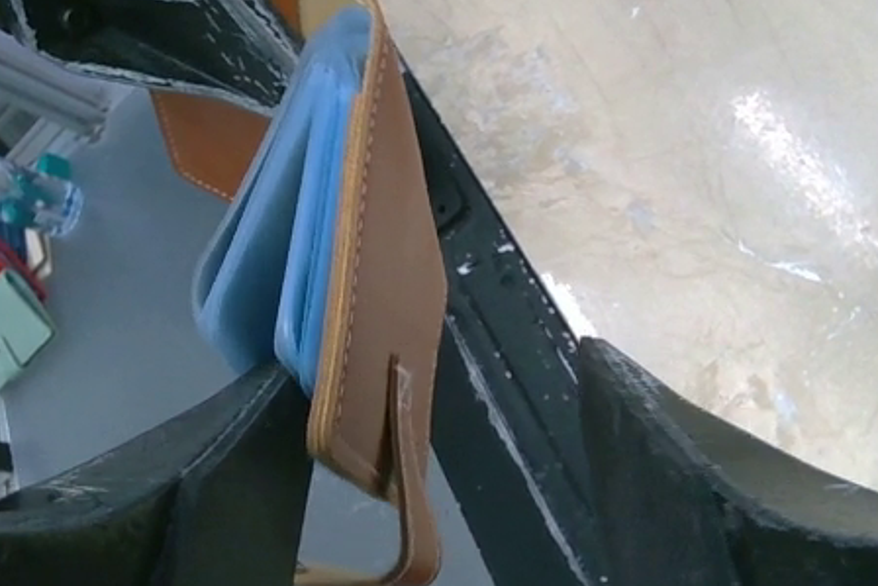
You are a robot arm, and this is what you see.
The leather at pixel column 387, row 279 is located 24 mm from the end effector's fingertips.
